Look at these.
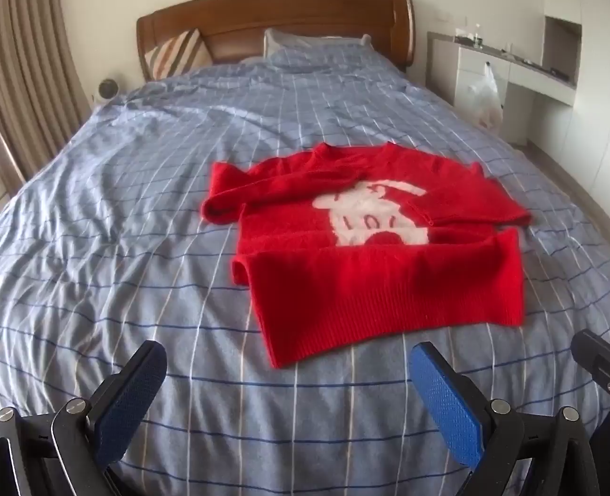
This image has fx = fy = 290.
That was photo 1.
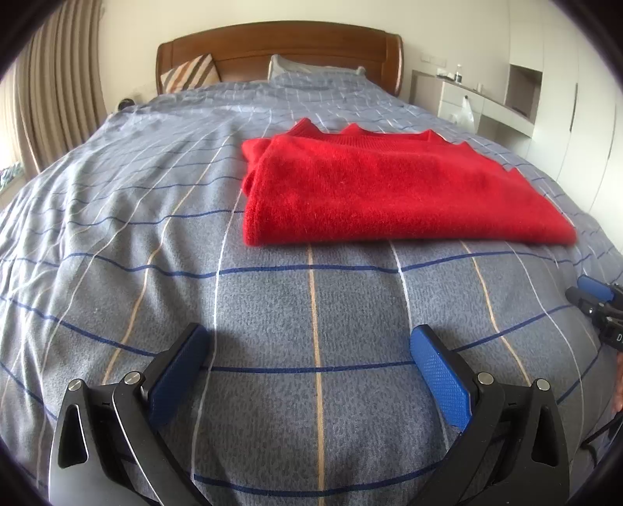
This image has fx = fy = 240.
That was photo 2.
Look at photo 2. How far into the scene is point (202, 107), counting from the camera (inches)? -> Estimated at 25.9 inches.
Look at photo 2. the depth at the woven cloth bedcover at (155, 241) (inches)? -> Somewhere near 5.1 inches.
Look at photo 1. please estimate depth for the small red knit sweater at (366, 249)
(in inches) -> About 11.5 inches from the camera.
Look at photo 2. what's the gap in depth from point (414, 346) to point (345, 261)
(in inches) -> Point (345, 261) is farther by 1.3 inches.
